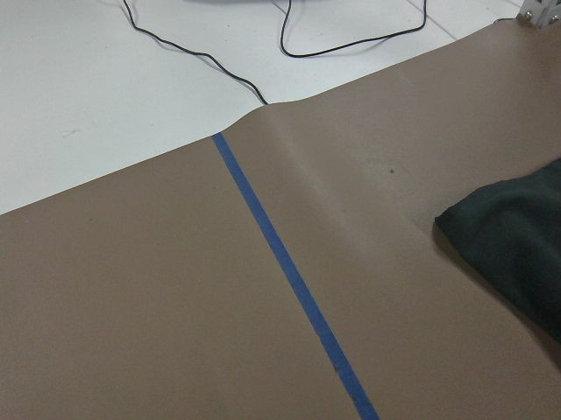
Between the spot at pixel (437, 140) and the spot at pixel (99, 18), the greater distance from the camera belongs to the spot at pixel (99, 18).
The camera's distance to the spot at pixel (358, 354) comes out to 27.1 centimeters.
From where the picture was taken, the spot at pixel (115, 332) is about 28.8 centimeters away.
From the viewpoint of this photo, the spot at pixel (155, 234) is 33.0 centimeters away.
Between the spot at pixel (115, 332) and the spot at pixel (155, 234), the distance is 8.1 centimeters.
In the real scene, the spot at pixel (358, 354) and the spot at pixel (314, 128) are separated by 20.8 centimeters, point to point.
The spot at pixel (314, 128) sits 38.3 centimeters from the camera.
